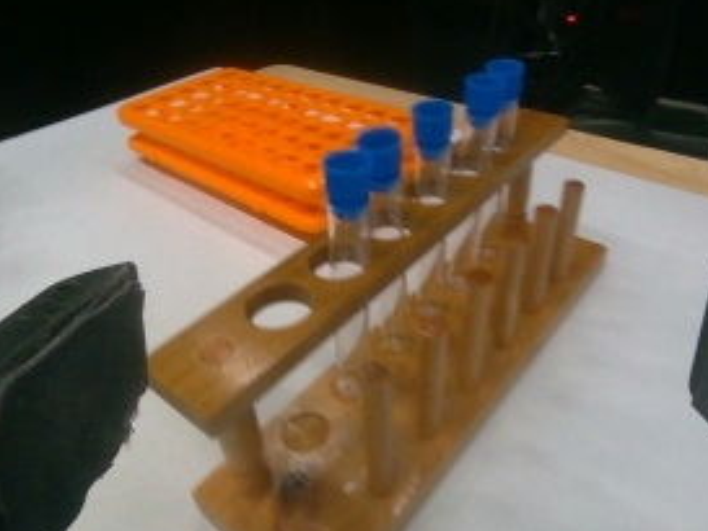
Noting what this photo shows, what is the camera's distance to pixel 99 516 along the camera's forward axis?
0.735 ft

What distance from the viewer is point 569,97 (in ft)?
6.74

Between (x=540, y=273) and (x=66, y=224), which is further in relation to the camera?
(x=66, y=224)

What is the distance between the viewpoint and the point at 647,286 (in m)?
0.31

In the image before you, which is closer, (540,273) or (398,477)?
(398,477)

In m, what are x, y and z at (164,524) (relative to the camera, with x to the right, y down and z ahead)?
(-0.073, 0.100, 0.219)

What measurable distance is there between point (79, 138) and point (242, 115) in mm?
215

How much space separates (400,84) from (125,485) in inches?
66.02

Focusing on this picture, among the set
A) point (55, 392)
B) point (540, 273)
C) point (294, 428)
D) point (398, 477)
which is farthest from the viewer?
point (540, 273)

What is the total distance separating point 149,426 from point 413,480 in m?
0.12

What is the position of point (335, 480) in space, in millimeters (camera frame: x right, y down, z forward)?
(-7, 81, 213)

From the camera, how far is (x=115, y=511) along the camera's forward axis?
22.5cm

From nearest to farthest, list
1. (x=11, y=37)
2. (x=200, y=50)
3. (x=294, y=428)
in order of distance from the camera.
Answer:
(x=294, y=428)
(x=11, y=37)
(x=200, y=50)

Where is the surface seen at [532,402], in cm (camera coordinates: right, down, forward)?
(8.0, 6.1, 25.1)

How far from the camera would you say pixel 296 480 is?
0.701 ft

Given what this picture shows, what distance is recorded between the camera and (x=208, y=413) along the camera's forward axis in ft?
0.50

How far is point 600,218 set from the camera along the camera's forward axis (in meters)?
0.37

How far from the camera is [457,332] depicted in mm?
269

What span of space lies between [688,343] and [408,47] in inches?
61.54

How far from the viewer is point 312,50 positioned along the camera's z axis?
5.765ft

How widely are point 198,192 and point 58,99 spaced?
813mm

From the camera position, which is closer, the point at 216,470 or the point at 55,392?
the point at 55,392

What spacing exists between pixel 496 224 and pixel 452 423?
0.480 feet
